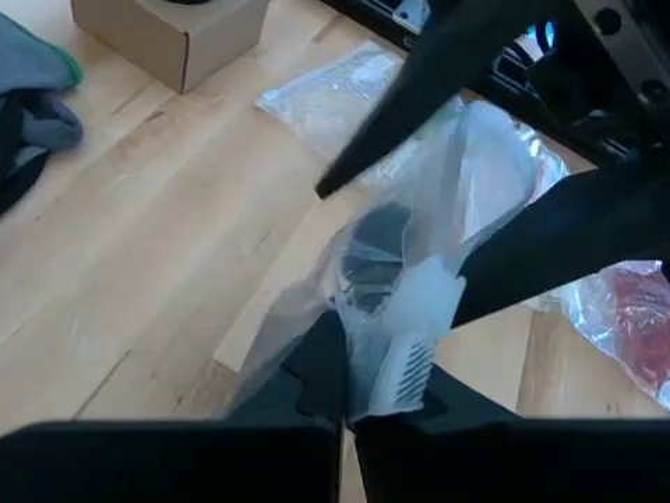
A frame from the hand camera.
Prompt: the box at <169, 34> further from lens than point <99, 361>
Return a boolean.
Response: True

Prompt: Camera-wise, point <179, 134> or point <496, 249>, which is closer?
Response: Point <496, 249>

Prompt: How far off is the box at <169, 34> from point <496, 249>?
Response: 11.3 in

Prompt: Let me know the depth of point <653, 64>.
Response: 4.3 in

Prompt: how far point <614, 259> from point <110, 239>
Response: 9.7 in

